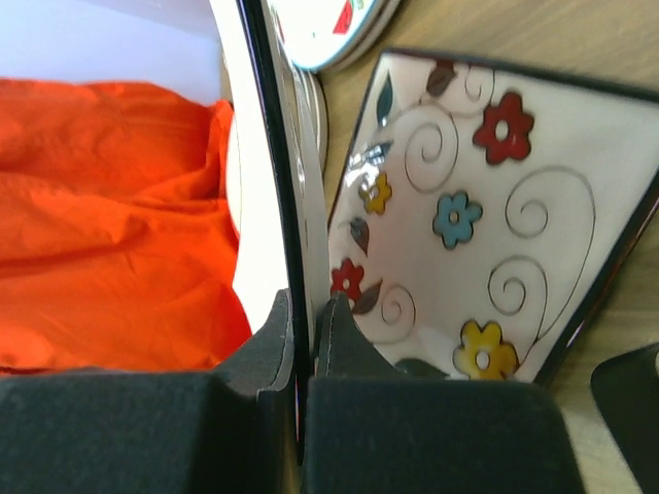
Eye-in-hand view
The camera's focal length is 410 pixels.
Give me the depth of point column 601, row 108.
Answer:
Maybe 17.2 cm.
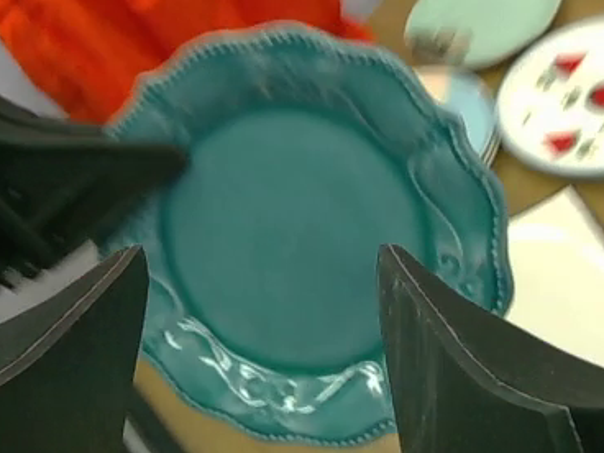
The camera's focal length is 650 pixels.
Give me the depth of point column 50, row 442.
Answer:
Maybe 9.0 cm.
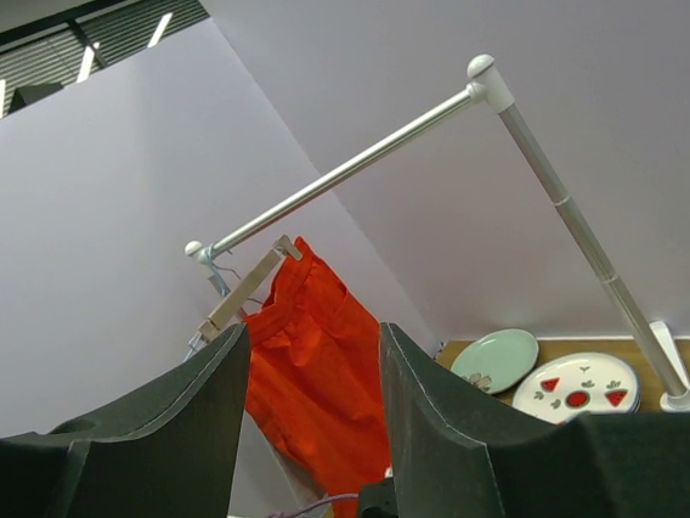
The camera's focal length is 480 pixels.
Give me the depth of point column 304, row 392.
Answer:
Maybe 78.0 cm.
